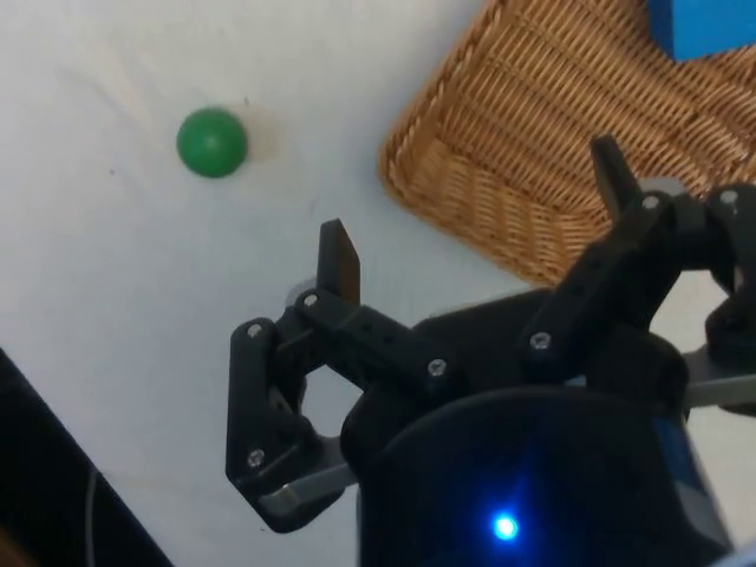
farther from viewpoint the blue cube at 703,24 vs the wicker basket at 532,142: the wicker basket
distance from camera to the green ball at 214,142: 44 centimetres
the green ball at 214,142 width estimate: 4 centimetres
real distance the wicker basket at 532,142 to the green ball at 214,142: 20 centimetres
